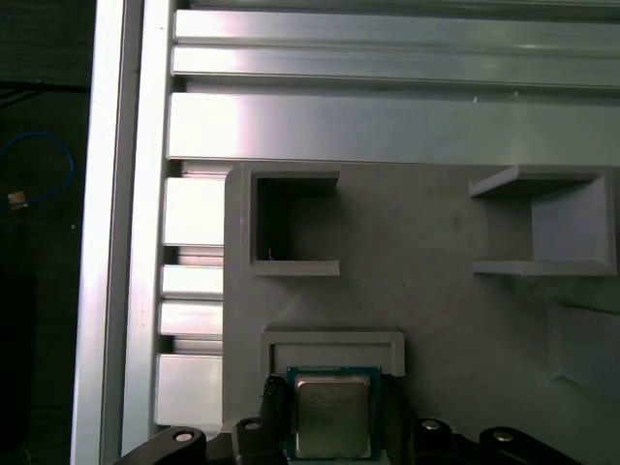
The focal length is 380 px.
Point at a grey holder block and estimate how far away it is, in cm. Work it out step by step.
Position in the image: (569, 201)
Edge pixels: (542, 167), (542, 275)
Size in the image = 275 - 167 = 108 px
Physical size ≈ 3.7 cm
Depth = focal length · physical size / size in the image = 380 · 3.7 / 108 = 13.0 cm
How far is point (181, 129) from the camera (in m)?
0.176
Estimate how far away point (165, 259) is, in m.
0.176
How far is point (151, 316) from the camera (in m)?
0.172
